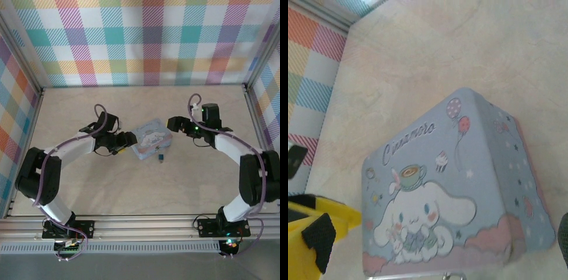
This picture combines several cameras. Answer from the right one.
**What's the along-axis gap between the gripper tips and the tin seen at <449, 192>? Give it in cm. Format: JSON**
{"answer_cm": 6.7}

